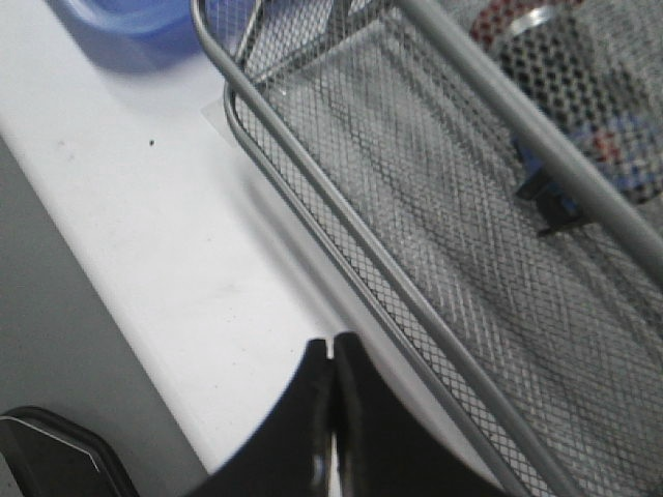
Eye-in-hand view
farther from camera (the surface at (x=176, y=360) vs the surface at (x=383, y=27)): the surface at (x=383, y=27)
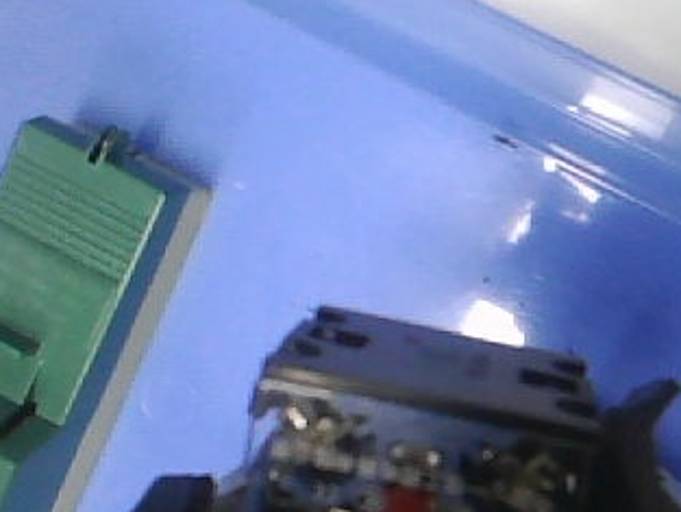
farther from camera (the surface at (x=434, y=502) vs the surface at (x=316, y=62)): the surface at (x=316, y=62)
